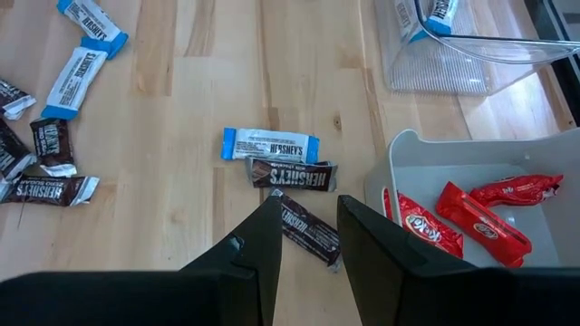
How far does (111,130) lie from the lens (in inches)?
11.32

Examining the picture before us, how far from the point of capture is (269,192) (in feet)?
0.909

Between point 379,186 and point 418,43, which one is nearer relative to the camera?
point 379,186

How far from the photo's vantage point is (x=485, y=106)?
33.1cm

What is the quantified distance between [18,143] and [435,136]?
16.03 inches

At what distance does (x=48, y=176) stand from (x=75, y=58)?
0.416ft

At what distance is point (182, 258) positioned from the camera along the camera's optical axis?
10.06 inches

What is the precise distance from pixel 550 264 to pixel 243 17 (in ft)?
1.329

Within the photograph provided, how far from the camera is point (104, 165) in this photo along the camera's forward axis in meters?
0.276

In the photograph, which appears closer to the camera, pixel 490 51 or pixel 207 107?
pixel 490 51

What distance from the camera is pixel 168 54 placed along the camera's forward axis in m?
0.320

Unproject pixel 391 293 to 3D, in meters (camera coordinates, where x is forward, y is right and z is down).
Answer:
(0.065, 0.023, 0.029)

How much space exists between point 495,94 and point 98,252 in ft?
1.442

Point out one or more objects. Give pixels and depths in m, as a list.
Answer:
- dark bar [306, 230]: 0.262 m

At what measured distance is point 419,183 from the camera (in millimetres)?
290

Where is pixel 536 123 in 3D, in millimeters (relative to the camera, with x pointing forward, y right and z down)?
(328, 279, -43)

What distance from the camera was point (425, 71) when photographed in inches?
13.26

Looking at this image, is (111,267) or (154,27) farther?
(154,27)
